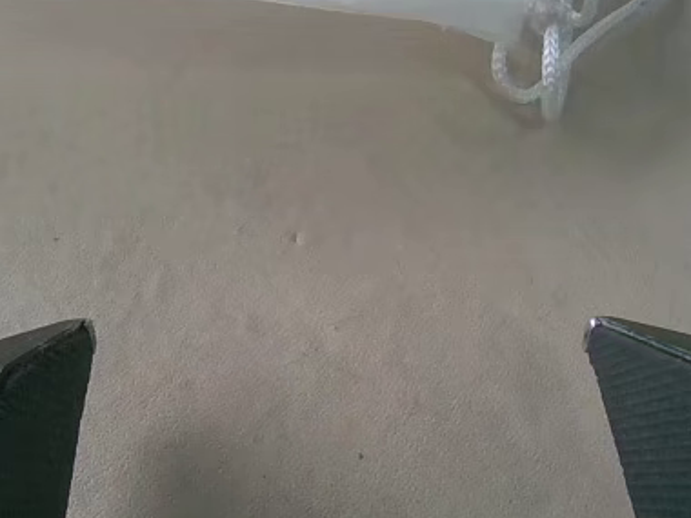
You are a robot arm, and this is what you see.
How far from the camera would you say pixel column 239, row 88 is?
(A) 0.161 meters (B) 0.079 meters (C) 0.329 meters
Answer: (A) 0.161 meters
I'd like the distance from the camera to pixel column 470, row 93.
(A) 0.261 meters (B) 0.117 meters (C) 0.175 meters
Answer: (C) 0.175 meters
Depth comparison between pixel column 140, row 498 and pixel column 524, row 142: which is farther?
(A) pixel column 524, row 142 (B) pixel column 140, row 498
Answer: (A) pixel column 524, row 142
